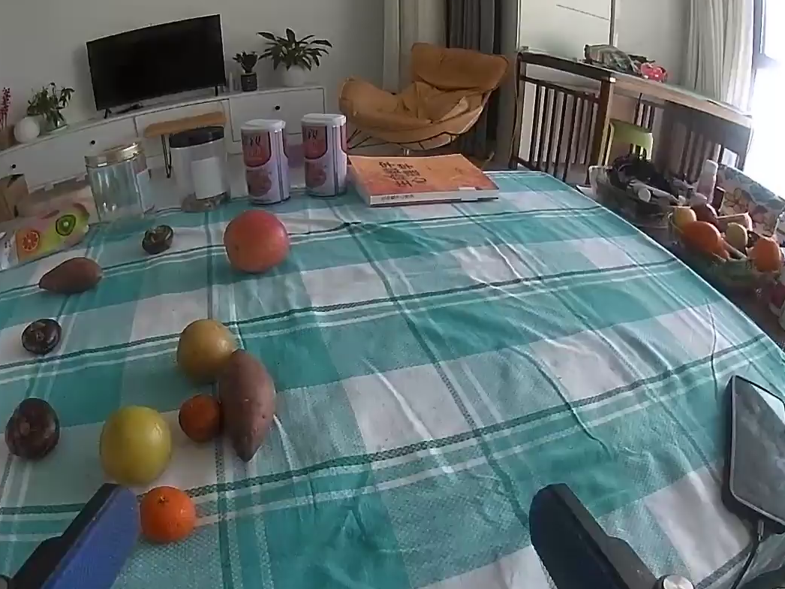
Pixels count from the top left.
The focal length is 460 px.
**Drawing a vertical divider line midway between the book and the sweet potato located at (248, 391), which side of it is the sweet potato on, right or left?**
left

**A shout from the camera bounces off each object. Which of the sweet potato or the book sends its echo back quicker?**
the sweet potato

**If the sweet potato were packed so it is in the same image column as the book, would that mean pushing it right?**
yes

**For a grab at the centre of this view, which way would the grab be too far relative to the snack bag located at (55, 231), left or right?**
right

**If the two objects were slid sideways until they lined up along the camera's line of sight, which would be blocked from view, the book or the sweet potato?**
the book

